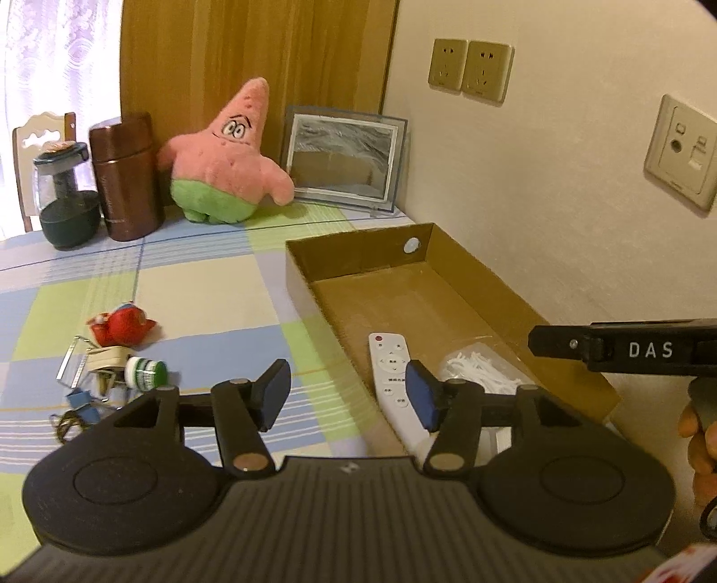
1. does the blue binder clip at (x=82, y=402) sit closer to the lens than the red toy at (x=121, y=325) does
Yes
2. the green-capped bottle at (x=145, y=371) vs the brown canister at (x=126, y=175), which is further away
The brown canister
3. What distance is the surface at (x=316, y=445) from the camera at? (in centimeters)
25.2 cm
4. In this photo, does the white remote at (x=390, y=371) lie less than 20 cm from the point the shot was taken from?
No
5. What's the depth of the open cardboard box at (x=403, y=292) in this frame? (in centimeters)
42.2 cm
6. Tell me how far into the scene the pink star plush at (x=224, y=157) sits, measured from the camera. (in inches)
17.4 in
